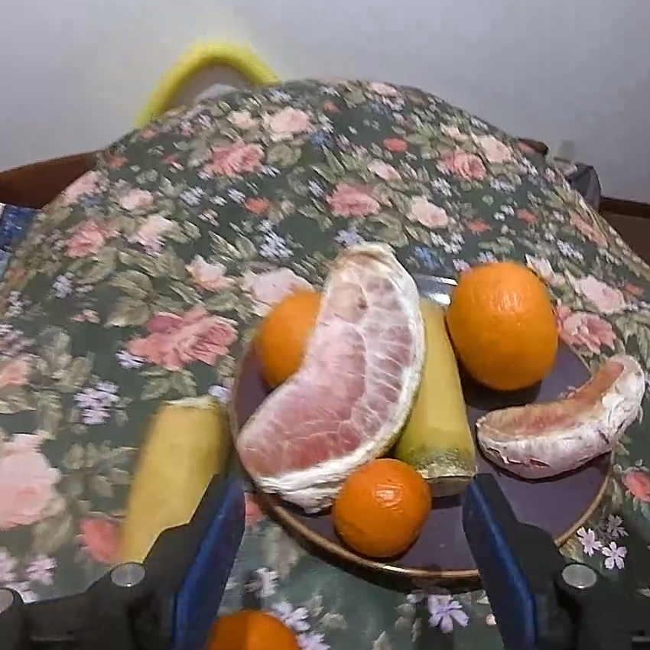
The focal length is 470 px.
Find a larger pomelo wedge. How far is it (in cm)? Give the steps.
Location: (346, 375)
Opposite edges: (304, 357), (408, 415)
Apparent size = sqrt((408 - 304)**2 + (415 - 357)**2) = 119 px
Physical size ~ 4.7 cm
Depth = focal length * physical size / apparent size = 470 * 4.7 / 119 = 18.6 cm
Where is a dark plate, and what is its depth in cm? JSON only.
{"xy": [557, 498], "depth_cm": 19.3}
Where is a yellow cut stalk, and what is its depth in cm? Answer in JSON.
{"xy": [173, 476], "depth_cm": 16.5}
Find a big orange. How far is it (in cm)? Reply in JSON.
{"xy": [502, 323], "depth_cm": 21.4}
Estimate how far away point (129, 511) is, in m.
0.156
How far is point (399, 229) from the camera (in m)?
0.384
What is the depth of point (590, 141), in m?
1.521
